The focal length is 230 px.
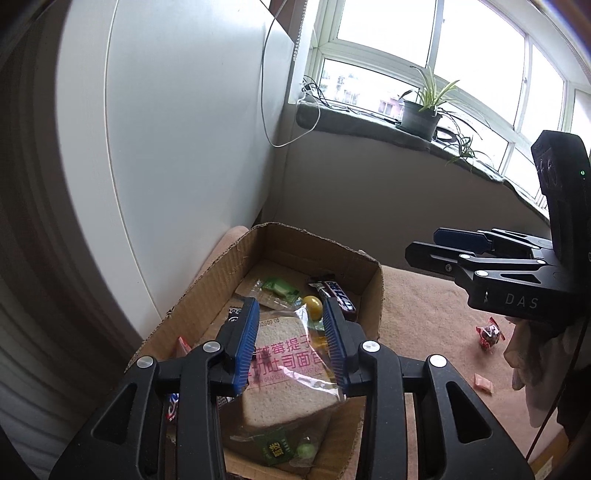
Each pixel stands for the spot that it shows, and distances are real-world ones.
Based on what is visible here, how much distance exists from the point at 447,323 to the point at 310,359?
0.815ft

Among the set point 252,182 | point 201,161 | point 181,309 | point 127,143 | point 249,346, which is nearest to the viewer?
point 249,346

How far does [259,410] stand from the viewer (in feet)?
0.458

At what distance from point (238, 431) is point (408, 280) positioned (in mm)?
329

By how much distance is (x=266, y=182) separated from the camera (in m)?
0.671

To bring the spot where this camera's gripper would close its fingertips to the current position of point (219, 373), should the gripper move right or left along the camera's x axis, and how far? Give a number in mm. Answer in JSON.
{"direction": "left", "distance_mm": 25}

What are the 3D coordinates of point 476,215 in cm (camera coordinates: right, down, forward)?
(73.1, -12.0, 67.0)

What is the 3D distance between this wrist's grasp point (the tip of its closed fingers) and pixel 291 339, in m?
0.075

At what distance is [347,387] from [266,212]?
2.596ft

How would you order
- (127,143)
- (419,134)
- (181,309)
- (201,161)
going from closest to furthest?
(127,143), (181,309), (201,161), (419,134)

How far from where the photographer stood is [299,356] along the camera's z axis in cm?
17.7

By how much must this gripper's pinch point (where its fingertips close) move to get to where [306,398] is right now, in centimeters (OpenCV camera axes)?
(1.2, 8.8, 2.2)

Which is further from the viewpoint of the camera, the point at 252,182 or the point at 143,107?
the point at 252,182

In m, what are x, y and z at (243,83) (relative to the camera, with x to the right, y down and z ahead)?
(-0.071, -0.243, 0.272)

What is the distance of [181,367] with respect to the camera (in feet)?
0.222

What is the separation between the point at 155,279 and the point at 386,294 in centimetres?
30.0

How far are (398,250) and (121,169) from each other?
0.890m

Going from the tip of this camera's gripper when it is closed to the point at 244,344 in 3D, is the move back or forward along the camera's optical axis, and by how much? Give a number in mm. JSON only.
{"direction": "back", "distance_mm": 44}

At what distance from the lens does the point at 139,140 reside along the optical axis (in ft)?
0.410

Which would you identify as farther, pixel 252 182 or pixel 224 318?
pixel 252 182

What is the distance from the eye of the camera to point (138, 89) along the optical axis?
0.327 feet

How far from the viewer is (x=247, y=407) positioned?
14.0 centimetres

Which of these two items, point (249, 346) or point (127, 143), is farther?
point (127, 143)

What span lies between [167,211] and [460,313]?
44.5 centimetres

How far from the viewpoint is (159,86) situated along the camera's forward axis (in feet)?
0.393

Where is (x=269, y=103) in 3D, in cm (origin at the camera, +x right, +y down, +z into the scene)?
(-5.0, -32.0, 43.8)

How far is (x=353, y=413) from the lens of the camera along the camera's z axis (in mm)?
136
